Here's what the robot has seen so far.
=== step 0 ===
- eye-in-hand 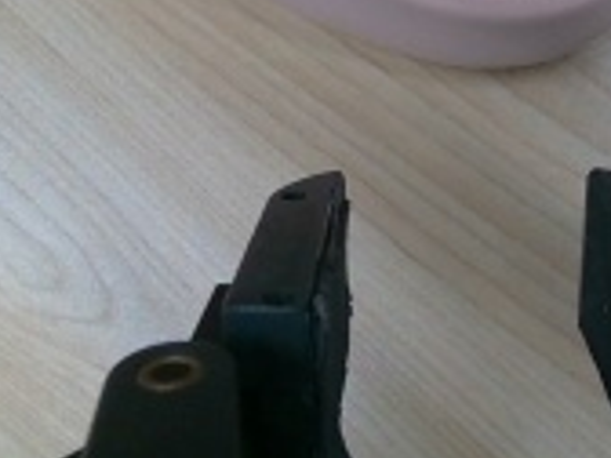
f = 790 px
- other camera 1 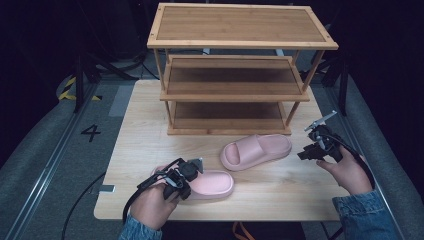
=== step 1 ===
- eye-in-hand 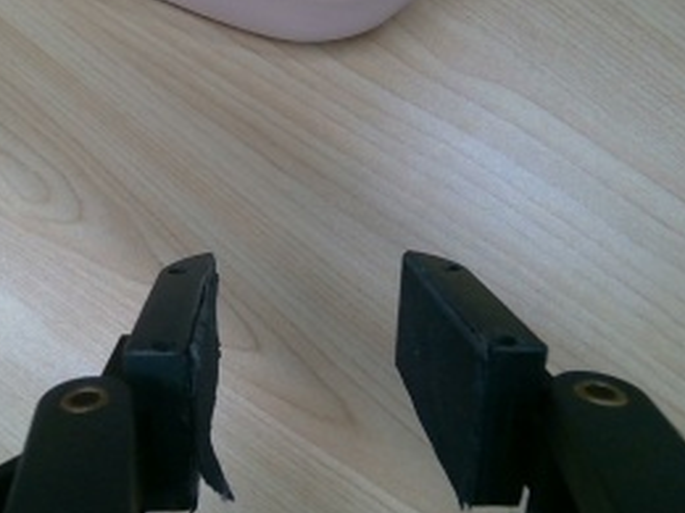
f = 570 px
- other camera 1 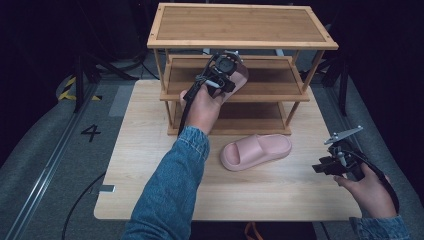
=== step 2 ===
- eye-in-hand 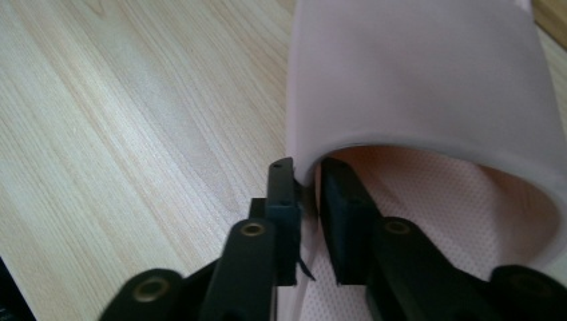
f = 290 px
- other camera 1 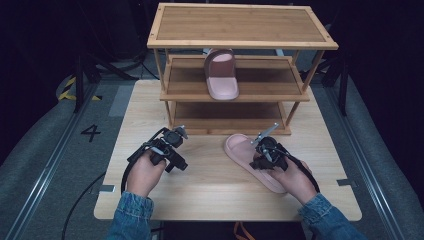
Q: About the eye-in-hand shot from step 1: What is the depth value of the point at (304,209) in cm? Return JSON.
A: {"result_cm": 20.0}
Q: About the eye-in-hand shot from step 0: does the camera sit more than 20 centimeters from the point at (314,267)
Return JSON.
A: {"result": false}
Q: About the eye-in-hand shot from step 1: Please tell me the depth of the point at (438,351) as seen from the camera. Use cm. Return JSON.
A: {"result_cm": 9.0}
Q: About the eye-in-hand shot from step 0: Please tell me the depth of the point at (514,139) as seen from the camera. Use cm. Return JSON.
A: {"result_cm": 17.9}
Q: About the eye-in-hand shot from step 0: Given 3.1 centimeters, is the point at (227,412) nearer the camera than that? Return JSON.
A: {"result": false}
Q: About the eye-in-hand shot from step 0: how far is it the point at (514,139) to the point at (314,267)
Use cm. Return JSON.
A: {"result_cm": 10.9}
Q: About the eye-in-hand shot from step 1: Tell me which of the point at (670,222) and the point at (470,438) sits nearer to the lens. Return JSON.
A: {"result": "point at (470,438)"}
